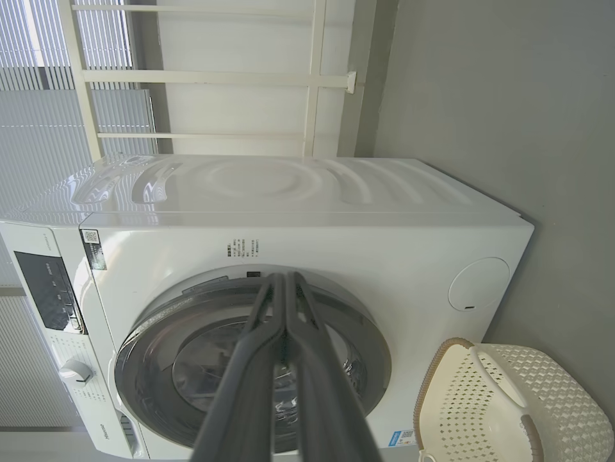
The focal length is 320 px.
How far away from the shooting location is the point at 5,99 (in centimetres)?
91.3

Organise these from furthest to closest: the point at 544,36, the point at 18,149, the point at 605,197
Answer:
the point at 18,149 > the point at 544,36 > the point at 605,197

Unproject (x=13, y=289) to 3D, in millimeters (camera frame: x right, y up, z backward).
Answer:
(-1297, -258, -1225)

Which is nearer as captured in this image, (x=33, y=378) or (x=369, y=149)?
(x=369, y=149)

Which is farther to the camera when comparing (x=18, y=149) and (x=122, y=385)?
(x=18, y=149)

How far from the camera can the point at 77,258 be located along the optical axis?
39.1cm

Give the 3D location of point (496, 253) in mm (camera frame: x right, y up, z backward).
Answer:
(278, -34, -490)

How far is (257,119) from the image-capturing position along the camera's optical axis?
1085mm

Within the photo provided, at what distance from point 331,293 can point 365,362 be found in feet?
0.540

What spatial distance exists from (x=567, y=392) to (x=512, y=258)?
184mm

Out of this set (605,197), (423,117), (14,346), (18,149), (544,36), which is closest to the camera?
(605,197)

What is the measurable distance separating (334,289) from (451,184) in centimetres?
31.2

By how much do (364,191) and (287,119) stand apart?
687mm

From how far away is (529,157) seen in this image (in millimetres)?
519

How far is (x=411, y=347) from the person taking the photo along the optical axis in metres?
0.574

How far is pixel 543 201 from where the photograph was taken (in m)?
0.495

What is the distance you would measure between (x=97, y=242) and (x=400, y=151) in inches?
31.79

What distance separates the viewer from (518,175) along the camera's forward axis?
54.0 centimetres

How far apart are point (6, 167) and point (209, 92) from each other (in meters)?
0.798

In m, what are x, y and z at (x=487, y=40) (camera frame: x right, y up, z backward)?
(0.330, 0.351, -0.598)

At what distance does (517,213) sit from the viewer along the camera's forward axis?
19.96 inches

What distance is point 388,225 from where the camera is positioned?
43.7 centimetres

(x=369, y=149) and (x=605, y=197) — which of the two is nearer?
(x=605, y=197)
